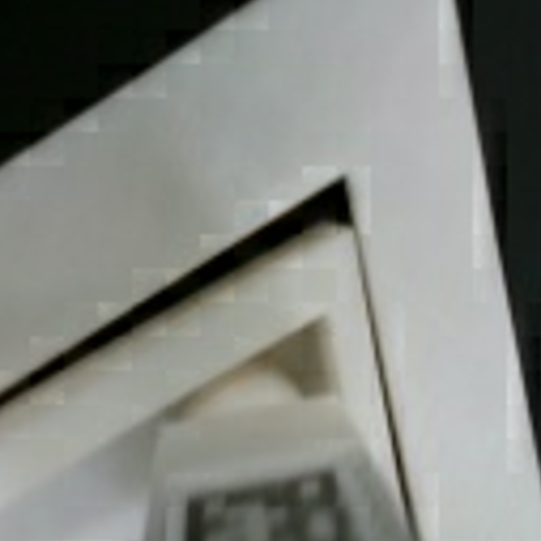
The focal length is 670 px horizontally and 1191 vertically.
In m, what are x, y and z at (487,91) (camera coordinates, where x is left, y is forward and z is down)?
(-0.043, 0.135, -0.020)

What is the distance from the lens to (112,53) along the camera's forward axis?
13.6 cm

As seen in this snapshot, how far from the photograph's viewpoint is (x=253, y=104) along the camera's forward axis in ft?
0.358

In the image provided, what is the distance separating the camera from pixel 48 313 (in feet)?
0.375

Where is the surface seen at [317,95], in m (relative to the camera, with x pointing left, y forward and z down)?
(-0.008, 0.109, -0.016)

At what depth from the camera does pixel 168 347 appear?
0.103m

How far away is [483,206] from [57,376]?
74 millimetres

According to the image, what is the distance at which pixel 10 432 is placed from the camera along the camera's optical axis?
11.4 centimetres

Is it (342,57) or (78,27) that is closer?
(342,57)

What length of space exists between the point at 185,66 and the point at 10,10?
0.160 feet

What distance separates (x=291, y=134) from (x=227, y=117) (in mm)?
11

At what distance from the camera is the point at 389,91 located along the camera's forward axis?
0.108 meters

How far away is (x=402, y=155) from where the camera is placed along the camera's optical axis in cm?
10.9

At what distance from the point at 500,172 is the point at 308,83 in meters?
0.049

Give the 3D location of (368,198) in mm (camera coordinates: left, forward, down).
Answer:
(-16, 110, -7)

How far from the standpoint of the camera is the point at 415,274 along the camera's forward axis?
0.111m

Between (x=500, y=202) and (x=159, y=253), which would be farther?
(x=500, y=202)

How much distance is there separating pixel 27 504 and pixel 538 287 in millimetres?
102

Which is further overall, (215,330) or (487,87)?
(487,87)

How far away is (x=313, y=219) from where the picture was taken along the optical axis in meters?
0.114
